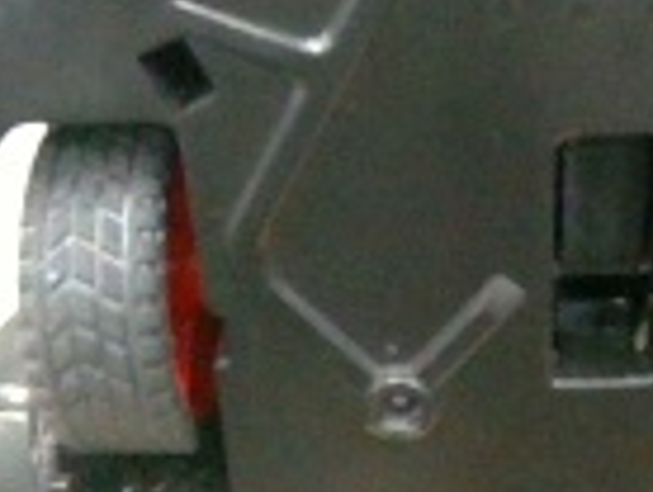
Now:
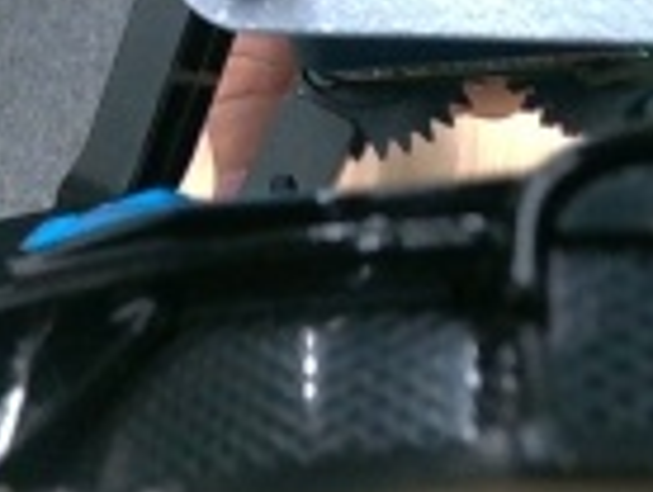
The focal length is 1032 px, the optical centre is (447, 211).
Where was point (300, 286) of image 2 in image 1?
moved
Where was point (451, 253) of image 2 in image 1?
moved
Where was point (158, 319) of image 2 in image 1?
moved
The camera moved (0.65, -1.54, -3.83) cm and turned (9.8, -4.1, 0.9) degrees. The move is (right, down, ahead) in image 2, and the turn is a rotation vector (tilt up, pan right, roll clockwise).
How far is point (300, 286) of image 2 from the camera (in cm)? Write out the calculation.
In image 1: it moved, so can't triangulate
Depth by eye ~ 5.5 cm
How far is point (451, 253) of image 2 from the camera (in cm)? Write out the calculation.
In image 1: it moved, so can't triangulate
Depth by eye ~ 5.4 cm
